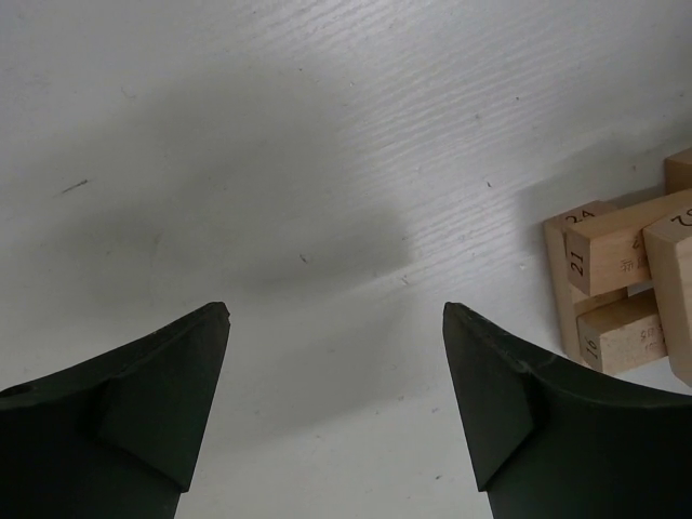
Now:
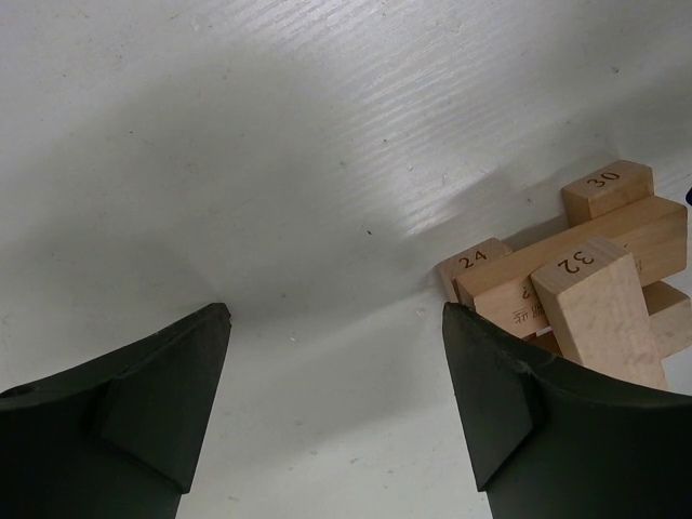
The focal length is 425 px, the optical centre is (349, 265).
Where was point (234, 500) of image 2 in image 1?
[323, 436]
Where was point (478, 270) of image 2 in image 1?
[589, 222]
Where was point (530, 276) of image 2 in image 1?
[643, 229]
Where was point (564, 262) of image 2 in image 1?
[678, 217]
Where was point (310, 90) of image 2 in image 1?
[460, 48]
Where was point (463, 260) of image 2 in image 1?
[570, 217]
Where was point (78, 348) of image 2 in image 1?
[219, 271]
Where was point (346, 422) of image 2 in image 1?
[437, 369]
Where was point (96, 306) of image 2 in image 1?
[242, 232]
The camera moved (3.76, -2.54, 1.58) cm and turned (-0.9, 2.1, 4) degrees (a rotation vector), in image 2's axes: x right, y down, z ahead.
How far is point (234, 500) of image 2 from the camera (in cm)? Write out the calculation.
Same point in image 1: (323, 436)
Lens distortion: small
Without the rotation = (323, 436) rotated by (0.9, -2.1, -4) degrees = (319, 431)
Shift in x = 319 - 234 = 85 px
Pixels from centre = 319 - 349 = -30 px
Depth = (focal length * move right - pixels from centre * move ahead) / shift = (425 * 3.76 - (-30) * 1.58) / 85 = (1598 - (-47.4)) / 85 = 1645.4 / 85 = 19.4 cm
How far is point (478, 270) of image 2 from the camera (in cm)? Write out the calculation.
Same point in image 1: (589, 222)
Lens distortion: small
Without the rotation = (589, 222) rotated by (0.9, -2.1, -4) degrees = (566, 200)
Shift in x = 566 - 478 = 88 px
Pixels from centre = 566 - 349 = 217 px
Depth = (focal length * move right - pixels from centre * move ahead) / shift = (425 * 3.76 - 217 * 1.58) / 88 = (1598 - 342.86) / 88 = 1255.14 / 88 = 14.3 cm
